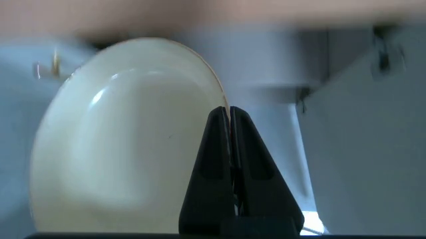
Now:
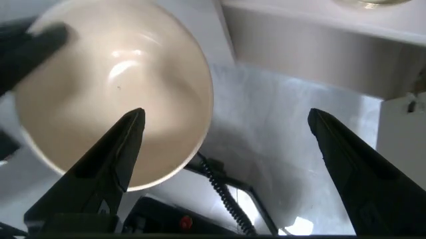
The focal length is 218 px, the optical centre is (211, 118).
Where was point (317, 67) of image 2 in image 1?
[244, 96]
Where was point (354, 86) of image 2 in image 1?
[271, 103]
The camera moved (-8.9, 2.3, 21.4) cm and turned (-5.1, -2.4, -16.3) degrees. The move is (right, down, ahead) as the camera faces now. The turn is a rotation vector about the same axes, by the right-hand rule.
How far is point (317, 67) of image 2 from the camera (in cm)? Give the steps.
In image 1: (244, 96)
Lens distortion: small
Without the rotation = (244, 96) rotated by (5.1, 2.4, 16.3) degrees = (261, 88)
Shift in x = 261 - 317 = -56 px
Pixels from centre = 261 - 211 = 50 px
Depth = (focal length * move right - pixels from centre * move ahead) / shift = (218 * (-8.9) - 50 * 21.4) / (-56) = (-1940.2 - 1070) / (-56) = -3010.2 / (-56) = 53.8 cm
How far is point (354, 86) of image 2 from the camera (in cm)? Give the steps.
In image 1: (271, 103)
Lens distortion: small
Without the rotation = (271, 103) rotated by (5.1, 2.4, 16.3) degrees = (286, 102)
Shift in x = 286 - 354 = -68 px
Pixels from centre = 286 - 211 = 75 px
Depth = (focal length * move right - pixels from centre * move ahead) / shift = (218 * (-8.9) - 75 * 21.4) / (-68) = (-1940.2 - 1605) / (-68) = -3545.2 / (-68) = 52.1 cm
